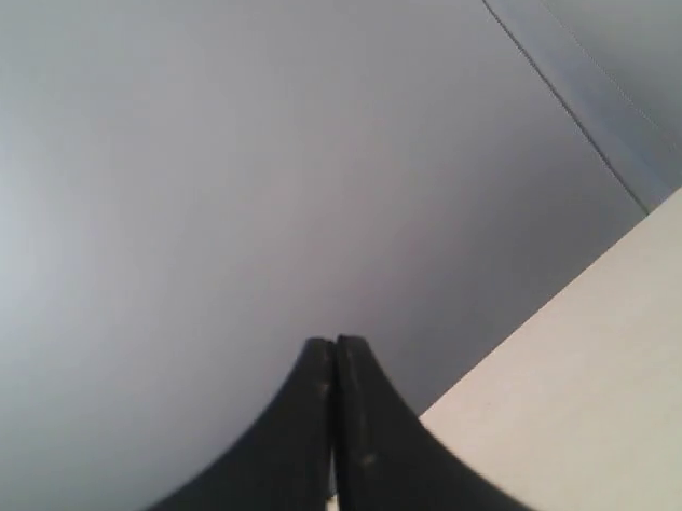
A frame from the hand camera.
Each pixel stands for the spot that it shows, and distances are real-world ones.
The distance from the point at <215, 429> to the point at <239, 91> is 61.1 cm.
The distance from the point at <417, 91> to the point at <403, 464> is 96.4 cm.
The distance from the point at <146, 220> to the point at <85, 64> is 28.1 cm.
